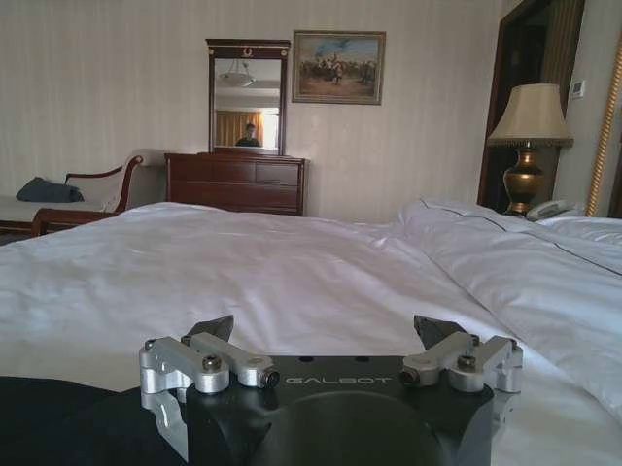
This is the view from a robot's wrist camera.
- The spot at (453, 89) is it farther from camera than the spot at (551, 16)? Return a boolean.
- True
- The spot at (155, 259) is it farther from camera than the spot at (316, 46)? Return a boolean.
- False
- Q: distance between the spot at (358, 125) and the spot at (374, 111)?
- It comes to 0.19m.
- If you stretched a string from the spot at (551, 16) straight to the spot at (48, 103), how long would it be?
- Looks like 4.17m.
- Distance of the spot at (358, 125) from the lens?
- Approximately 3.43m.
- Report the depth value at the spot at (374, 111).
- It's 3.39m away.
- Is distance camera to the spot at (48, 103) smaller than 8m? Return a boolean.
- True
